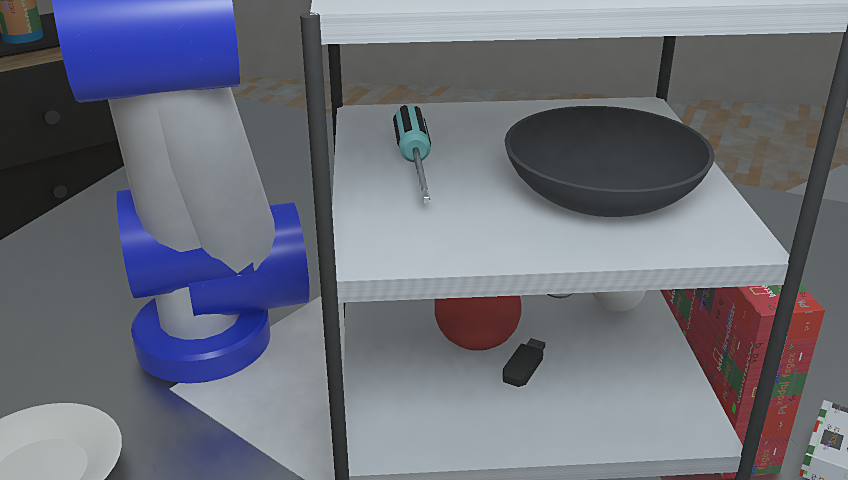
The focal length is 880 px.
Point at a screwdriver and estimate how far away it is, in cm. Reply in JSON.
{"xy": [413, 141], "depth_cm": 58.8}
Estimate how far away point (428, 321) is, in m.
0.69
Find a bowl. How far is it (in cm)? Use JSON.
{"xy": [608, 159], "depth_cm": 58.9}
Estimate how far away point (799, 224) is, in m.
0.47
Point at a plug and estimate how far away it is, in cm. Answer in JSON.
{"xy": [523, 363], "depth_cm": 62.9}
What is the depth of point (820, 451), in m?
0.75
